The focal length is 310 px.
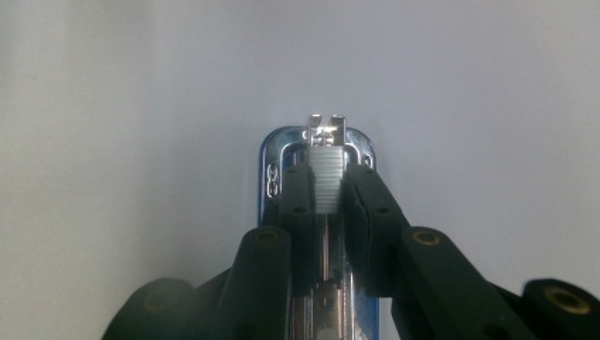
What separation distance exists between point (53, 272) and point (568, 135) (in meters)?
0.274

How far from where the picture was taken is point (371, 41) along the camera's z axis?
6.92 inches

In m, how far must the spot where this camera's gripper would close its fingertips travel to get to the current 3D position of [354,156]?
0.031

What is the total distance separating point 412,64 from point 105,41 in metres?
0.172

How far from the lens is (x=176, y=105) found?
0.163 m

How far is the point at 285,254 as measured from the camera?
65mm

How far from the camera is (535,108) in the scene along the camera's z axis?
0.563 ft

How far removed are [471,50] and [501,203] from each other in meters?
0.089

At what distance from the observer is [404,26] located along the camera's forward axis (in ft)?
0.587

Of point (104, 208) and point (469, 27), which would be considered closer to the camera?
point (104, 208)

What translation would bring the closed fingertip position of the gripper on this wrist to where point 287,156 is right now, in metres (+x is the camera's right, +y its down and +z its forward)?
(-0.014, -0.013, 0.030)

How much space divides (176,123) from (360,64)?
0.346ft

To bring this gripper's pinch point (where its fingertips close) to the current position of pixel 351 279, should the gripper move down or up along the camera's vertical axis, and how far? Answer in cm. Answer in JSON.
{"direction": "down", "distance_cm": 2.8}

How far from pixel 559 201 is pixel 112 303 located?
229 mm

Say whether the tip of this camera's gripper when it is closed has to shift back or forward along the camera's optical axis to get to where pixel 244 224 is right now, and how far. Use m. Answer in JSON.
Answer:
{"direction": "forward", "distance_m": 0.039}

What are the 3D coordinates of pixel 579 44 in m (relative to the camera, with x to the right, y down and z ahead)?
(0.166, -0.074, 0.181)

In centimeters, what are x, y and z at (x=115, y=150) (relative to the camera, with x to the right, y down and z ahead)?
(-9.4, -1.0, 15.6)

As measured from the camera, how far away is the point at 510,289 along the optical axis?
151 millimetres

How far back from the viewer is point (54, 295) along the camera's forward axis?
0.463 ft

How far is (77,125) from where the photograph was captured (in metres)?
0.158

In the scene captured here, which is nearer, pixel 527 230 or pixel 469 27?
pixel 527 230

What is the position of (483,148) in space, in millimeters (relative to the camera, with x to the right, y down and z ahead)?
(99, -12, 165)

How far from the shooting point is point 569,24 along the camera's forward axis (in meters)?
0.184

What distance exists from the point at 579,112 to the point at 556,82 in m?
0.021
